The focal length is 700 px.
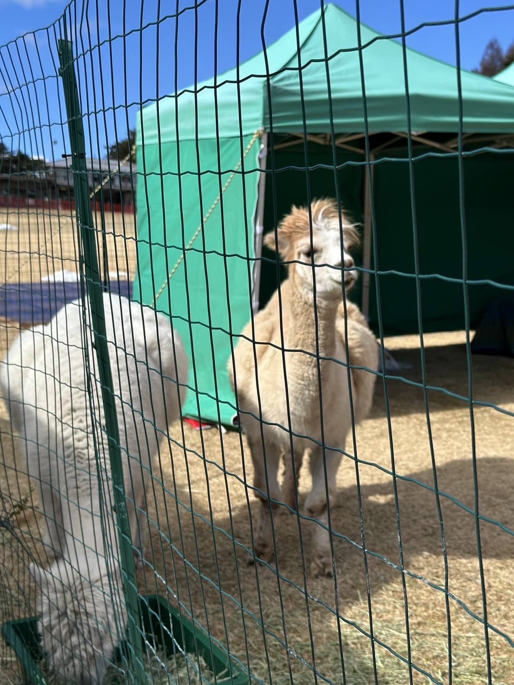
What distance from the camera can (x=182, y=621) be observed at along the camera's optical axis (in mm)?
2264

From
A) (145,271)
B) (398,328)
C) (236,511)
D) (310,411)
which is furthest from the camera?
(398,328)

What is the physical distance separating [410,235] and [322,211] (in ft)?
18.6

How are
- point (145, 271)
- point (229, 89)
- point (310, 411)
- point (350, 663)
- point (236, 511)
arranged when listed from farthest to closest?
point (145, 271), point (229, 89), point (236, 511), point (310, 411), point (350, 663)

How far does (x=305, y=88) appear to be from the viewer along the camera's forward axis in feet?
16.6

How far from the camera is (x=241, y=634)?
121 inches

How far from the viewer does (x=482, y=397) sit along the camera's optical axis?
6.98 metres

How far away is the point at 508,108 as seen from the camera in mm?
5461

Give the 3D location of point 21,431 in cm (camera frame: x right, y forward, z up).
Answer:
(-111, 329, -42)

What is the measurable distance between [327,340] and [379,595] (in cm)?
124

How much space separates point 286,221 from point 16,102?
137 cm

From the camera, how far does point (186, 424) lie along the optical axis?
601 centimetres

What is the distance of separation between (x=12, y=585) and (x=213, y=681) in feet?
4.36

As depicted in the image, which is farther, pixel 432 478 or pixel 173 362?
pixel 432 478

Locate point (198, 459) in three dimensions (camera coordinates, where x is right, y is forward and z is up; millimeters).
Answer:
(-428, 5113, -859)

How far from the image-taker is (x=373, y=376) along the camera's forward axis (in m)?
4.07

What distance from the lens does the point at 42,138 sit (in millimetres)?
2629

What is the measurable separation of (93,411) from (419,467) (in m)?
3.28

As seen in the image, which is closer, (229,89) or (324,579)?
(324,579)

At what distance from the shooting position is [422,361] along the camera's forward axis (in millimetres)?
1079

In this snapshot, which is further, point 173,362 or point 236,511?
point 236,511

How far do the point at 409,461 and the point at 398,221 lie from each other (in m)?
4.08

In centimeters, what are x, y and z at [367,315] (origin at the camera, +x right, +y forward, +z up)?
(127, 800, 31)
